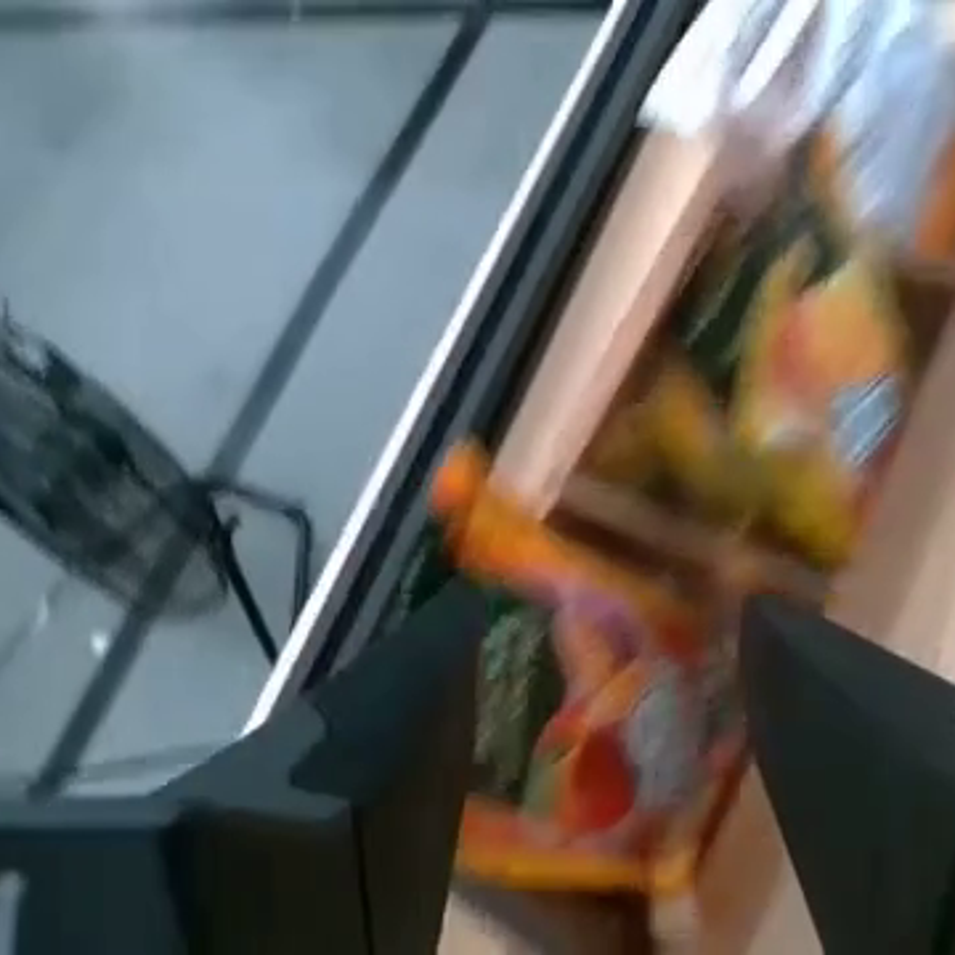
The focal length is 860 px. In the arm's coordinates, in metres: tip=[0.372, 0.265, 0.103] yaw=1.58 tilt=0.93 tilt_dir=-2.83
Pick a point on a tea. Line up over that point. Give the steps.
Tea: at (831, 399)
Going straight down, the gripper lands at: (760, 788)
Offset right in the image ≈ 0.033 m
Offset up in the image ≈ 0.061 m
Image right, in the arm's axes = (cos(yaw), sin(yaw)) = (cos(1.58), sin(1.58)) = (-0.009, 1.000)
Image up, in the arm's axes = (-sin(yaw), cos(yaw)) = (-1.000, -0.009)
Move = offset right * image right + offset up * image up = 0.033 * (-0.009, 1.000) + 0.061 * (-1.000, -0.009) = (-0.061, 0.032) m
Target = tip + move = (0.372, 0.265) + (-0.061, 0.032) = (0.311, 0.297) m
Distance to move = sqrt((-0.061)^2 + 0.032^2) = 0.069 m
Lined up before the move (within 0.02 m)? 0.069 >= 0.02, so no
